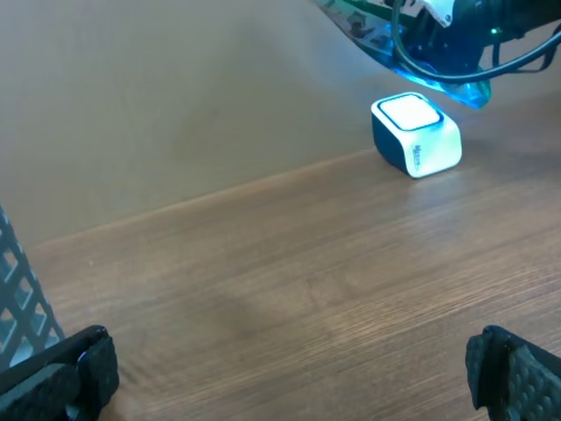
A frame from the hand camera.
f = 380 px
Prompt: I need to know whether the small white scanner box at (416, 133) is too wide for fingers that open to 20cm. Is it?
1. Yes
2. No
Response: 2. No

Prompt: To put the packet at (392, 34) at the small white scanner box at (416, 133), which way in the frame must it move? Select up or down.
1. up
2. down
Response: 2. down

